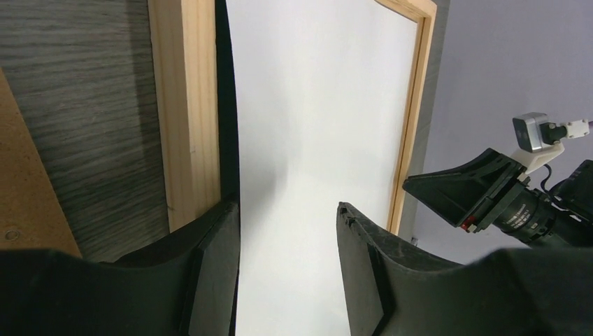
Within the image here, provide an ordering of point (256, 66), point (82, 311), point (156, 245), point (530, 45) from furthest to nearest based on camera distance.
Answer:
point (530, 45)
point (256, 66)
point (156, 245)
point (82, 311)

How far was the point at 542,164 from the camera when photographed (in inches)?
13.50

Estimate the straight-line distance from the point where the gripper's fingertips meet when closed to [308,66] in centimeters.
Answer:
9.5

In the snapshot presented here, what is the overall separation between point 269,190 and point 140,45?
10.7 cm

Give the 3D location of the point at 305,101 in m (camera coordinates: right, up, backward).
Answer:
(0.006, 0.044, -0.200)

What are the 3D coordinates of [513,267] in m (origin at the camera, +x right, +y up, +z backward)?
(0.024, -0.011, -0.034)

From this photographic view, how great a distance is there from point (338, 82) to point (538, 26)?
429 mm

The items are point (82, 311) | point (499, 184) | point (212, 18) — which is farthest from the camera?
point (499, 184)

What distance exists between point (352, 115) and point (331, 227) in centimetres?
10.3

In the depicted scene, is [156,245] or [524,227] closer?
[156,245]

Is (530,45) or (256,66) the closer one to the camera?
(256,66)

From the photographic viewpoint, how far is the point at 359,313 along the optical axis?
0.094 metres

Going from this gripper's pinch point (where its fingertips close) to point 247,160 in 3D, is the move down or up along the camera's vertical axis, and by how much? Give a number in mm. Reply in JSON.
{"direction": "up", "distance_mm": 23}

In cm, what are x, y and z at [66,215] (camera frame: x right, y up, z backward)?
(-7.9, -1.6, -10.3)

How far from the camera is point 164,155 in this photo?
12.5 centimetres

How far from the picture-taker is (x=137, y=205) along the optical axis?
0.402 ft

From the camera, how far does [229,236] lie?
0.363 ft

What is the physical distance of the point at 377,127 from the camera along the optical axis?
0.313 metres

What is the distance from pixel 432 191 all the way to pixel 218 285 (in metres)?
0.353

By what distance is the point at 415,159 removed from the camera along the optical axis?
0.516 m

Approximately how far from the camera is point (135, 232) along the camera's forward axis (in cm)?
12.4

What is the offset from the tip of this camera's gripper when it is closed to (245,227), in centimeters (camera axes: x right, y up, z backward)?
(-2.6, -1.6, -2.8)

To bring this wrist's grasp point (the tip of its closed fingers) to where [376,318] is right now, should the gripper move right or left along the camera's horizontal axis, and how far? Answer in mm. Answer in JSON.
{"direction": "right", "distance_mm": 23}

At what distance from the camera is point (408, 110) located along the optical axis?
371 mm

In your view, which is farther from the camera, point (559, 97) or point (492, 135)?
point (492, 135)

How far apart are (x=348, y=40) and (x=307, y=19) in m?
0.057

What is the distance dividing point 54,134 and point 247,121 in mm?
83
